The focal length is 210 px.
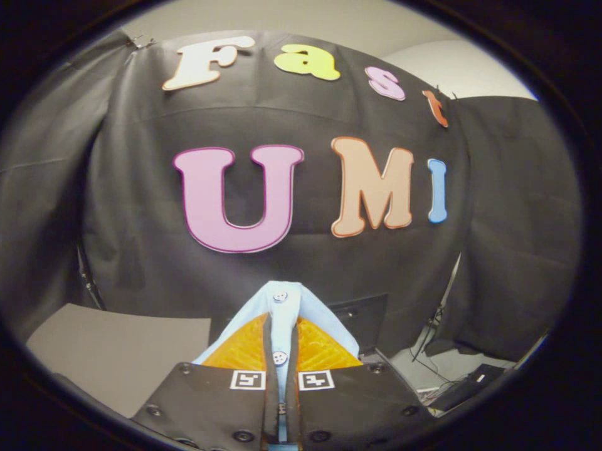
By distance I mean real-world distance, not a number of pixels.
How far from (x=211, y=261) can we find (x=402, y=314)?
84.5 cm

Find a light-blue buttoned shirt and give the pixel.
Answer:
(281, 313)

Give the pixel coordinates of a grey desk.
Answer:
[120, 350]

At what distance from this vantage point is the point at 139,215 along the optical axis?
1.452 ft

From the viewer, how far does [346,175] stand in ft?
1.967

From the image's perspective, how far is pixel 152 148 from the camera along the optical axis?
17.11 inches

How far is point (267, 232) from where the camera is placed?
54.7 centimetres

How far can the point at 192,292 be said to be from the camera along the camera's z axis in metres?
0.505

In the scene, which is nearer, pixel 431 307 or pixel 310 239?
pixel 310 239

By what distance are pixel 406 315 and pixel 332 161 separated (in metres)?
0.836

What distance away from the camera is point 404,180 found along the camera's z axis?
687 mm

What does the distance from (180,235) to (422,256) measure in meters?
0.898

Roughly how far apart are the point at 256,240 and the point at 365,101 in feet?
2.298

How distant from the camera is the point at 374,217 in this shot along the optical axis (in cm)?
65.1

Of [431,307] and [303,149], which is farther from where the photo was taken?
[431,307]

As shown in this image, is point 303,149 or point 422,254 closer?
point 303,149

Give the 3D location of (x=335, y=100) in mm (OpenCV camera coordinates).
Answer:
(128, -497, 580)

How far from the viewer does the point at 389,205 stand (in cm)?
67.0

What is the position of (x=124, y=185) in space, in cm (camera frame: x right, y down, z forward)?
(-49.8, -14.1, 41.3)
